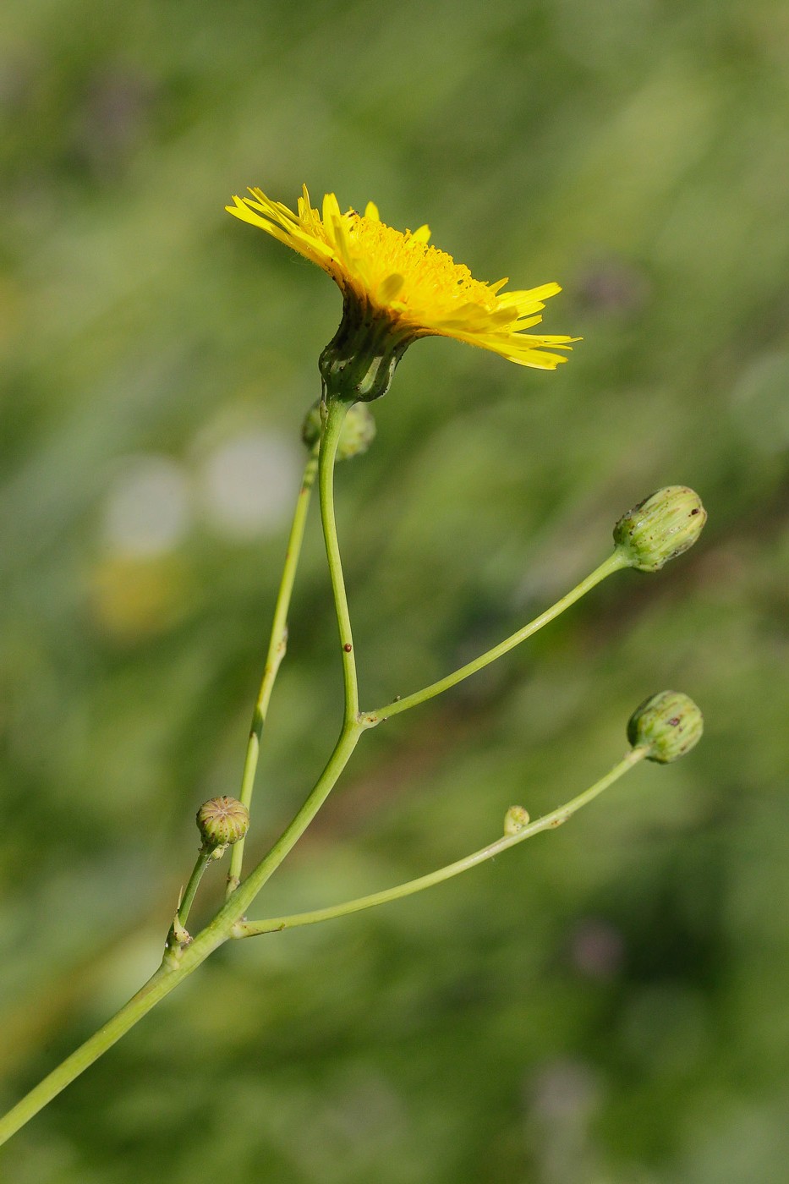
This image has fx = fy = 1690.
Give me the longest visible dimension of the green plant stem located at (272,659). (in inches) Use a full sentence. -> The real-world length of the green plant stem located at (272,659) comes to approximately 1.5 inches.
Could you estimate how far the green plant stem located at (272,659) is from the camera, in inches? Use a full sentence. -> From the lens, the green plant stem located at (272,659) is about 5.6 inches away.
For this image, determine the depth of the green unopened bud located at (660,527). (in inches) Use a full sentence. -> Measured from the camera, the green unopened bud located at (660,527) is 5.6 inches away.
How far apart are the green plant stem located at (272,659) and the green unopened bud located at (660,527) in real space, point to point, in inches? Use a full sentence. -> The green plant stem located at (272,659) and the green unopened bud located at (660,527) sit about 1.4 inches from each other.
